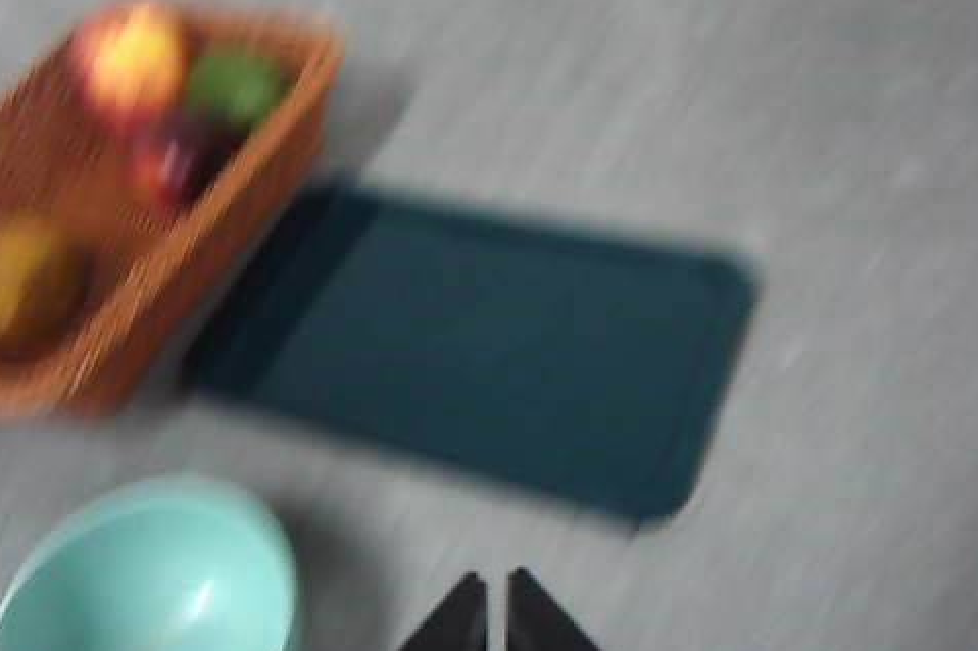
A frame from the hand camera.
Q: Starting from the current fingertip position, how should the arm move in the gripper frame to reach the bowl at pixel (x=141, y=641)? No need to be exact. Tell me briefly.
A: It needs 0.15 m to the left, 0.18 m down and 0.23 m forward.
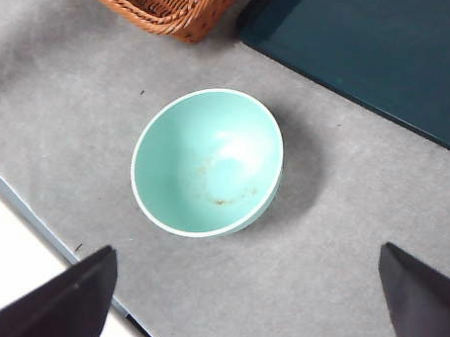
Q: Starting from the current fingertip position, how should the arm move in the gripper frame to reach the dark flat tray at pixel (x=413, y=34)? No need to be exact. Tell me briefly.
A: It needs 0.14 m to the right, 0.03 m up and 0.30 m forward.
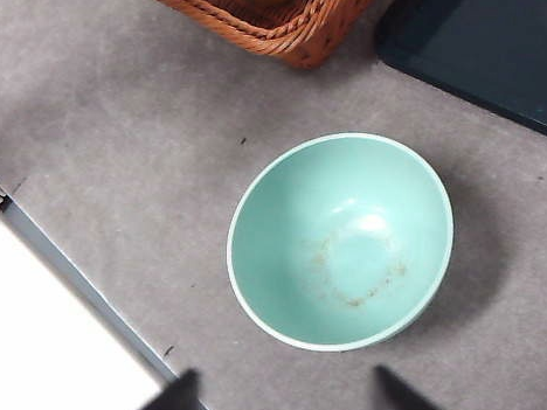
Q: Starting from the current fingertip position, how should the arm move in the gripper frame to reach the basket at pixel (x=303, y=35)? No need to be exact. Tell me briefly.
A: It needs 0.01 m to the right, 0.08 m up and 0.24 m forward.
